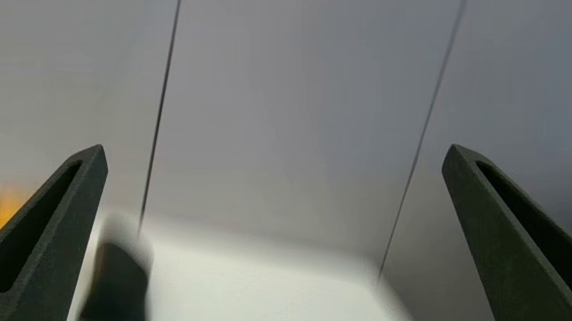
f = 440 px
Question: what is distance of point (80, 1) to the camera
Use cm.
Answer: 57.8

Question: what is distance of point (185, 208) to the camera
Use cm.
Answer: 65.3

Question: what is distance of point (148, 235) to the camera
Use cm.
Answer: 58.5

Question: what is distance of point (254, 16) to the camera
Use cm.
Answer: 61.8

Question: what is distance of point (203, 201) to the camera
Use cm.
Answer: 65.5

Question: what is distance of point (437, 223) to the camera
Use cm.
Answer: 71.1

